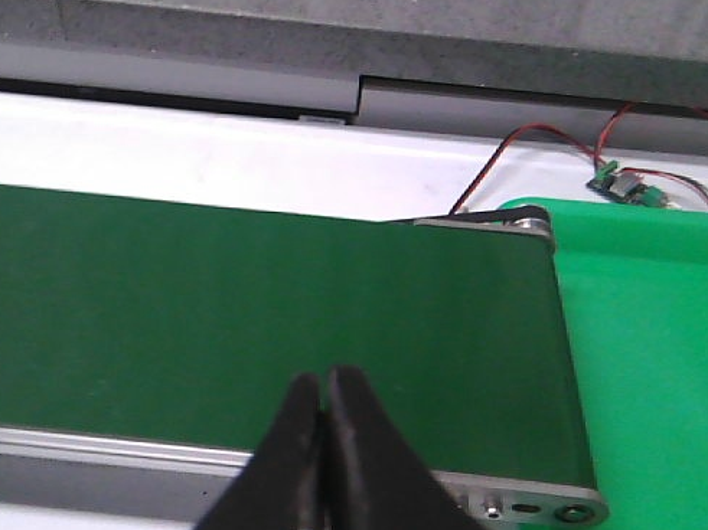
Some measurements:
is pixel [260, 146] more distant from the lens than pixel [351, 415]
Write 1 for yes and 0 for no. 1
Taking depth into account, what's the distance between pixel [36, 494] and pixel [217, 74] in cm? ~34.4 centimetres
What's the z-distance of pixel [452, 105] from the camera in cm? ~56.7 centimetres
